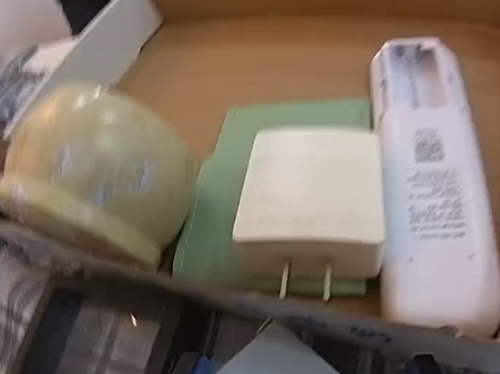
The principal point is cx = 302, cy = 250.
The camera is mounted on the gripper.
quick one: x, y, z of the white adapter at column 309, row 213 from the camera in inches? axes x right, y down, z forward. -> (0.1, -0.4, 5.3)
